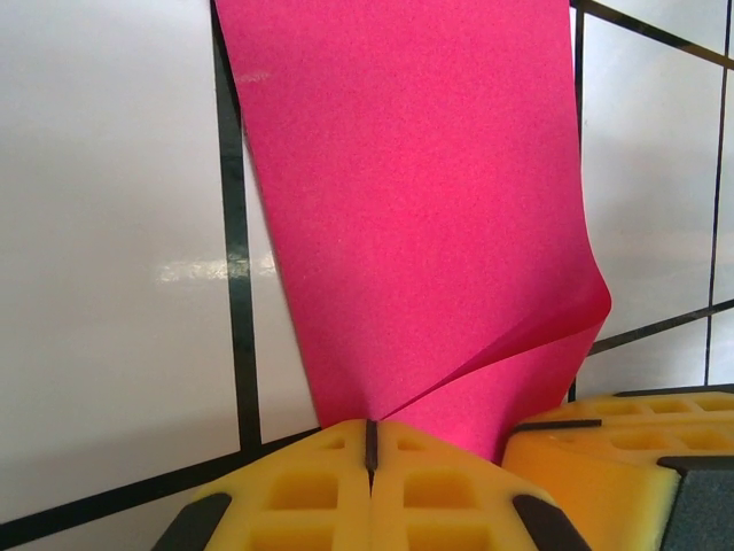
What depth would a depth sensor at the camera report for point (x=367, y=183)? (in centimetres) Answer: 9.1 centimetres
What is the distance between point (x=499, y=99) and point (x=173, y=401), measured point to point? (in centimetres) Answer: 9.7 centimetres
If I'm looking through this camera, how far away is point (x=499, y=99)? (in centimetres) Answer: 11.0 centimetres
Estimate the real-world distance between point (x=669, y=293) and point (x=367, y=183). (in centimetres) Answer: 14.0 centimetres
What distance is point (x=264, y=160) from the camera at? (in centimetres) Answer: 7.9 centimetres
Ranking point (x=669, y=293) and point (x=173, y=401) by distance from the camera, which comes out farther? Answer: point (x=669, y=293)
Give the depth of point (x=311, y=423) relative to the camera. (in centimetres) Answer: 8.9 centimetres
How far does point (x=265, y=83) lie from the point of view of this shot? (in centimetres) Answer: 7.8 centimetres
